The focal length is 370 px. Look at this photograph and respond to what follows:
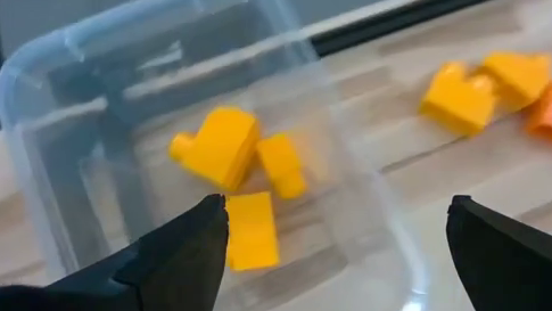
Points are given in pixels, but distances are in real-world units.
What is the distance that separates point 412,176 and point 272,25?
0.212m

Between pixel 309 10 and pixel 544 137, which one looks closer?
pixel 544 137

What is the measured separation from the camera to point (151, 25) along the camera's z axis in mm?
257

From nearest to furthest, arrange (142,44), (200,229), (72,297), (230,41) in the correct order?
(72,297), (200,229), (142,44), (230,41)

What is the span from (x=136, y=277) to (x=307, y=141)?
319 mm

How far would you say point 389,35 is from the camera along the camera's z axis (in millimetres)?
397

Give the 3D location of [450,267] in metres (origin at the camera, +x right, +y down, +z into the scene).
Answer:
(0.166, 0.107, 0.341)

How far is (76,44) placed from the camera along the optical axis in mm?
248

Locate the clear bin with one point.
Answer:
[35, 75]

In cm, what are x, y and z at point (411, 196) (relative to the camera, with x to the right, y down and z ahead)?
(13.5, 4.1, 35.7)

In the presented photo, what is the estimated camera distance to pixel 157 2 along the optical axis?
0.814ft

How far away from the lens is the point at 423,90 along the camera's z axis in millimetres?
381

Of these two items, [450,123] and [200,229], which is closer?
[200,229]

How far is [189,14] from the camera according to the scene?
0.853ft

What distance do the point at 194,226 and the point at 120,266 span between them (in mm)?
20

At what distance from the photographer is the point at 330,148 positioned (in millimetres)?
374

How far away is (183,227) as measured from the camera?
0.275 ft

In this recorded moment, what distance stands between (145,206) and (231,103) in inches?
5.21
